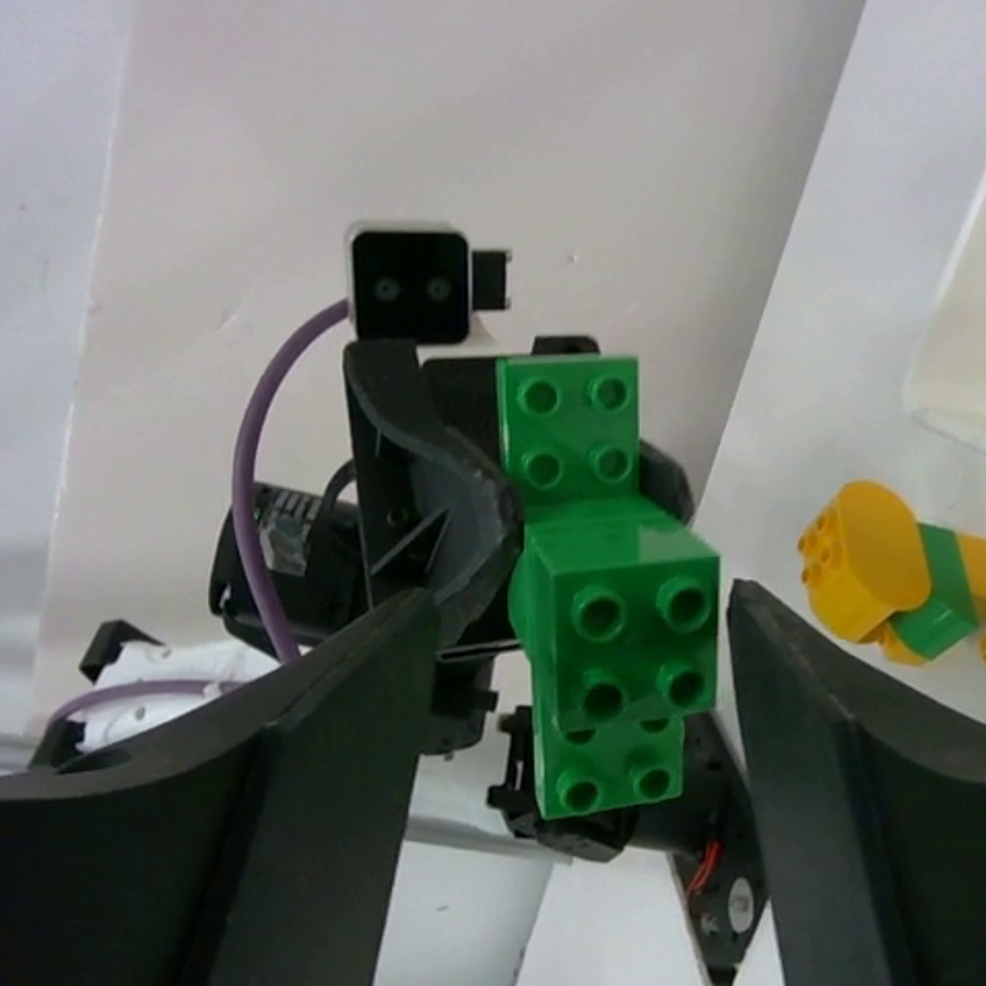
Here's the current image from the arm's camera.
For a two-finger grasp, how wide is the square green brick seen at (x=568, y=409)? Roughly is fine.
3 cm

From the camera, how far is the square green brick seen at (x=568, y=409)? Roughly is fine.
18 cm

